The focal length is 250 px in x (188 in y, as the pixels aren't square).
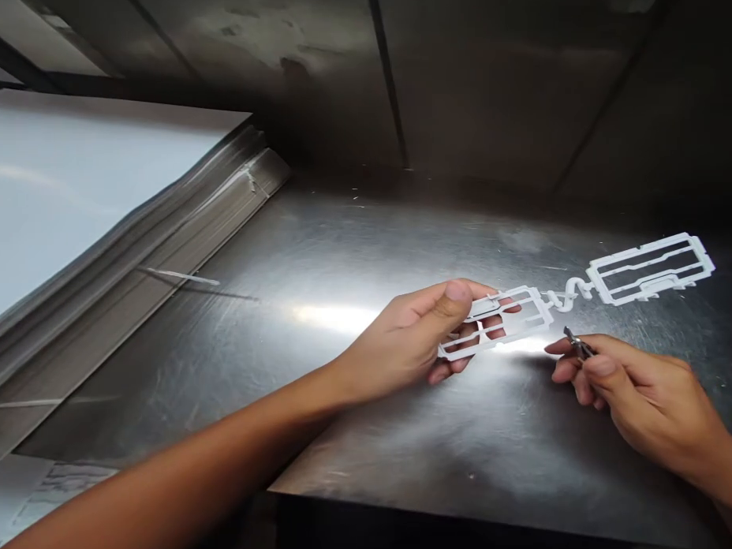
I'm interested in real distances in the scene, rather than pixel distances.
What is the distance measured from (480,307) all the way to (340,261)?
23.1 cm

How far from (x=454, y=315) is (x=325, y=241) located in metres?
0.28

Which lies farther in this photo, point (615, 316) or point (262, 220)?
point (262, 220)

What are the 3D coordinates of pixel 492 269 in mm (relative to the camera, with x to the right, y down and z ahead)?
(158, -9, 295)

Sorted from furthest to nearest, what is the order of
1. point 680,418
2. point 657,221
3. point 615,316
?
point 657,221 → point 615,316 → point 680,418

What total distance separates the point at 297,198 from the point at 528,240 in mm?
359

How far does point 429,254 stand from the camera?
33.1cm

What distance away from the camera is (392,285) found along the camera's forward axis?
0.32 metres

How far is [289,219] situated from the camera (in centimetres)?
42.6

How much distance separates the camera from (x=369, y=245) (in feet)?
1.19

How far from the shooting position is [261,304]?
354 millimetres

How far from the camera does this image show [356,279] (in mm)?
338

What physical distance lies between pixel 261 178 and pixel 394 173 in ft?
0.61

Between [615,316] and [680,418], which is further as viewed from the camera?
[615,316]

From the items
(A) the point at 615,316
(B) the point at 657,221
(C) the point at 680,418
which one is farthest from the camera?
(B) the point at 657,221

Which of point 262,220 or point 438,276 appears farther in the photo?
point 262,220

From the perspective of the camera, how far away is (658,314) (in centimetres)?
20.6

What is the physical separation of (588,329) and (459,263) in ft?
0.62

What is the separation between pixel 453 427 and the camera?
217 mm

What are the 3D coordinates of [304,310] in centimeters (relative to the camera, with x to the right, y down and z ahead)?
(-6.4, 5.4, 33.3)

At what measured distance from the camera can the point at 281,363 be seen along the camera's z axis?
30.5cm

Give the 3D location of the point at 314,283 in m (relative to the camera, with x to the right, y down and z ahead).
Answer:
(-0.057, 0.014, 0.351)

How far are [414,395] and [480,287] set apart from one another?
0.559 ft
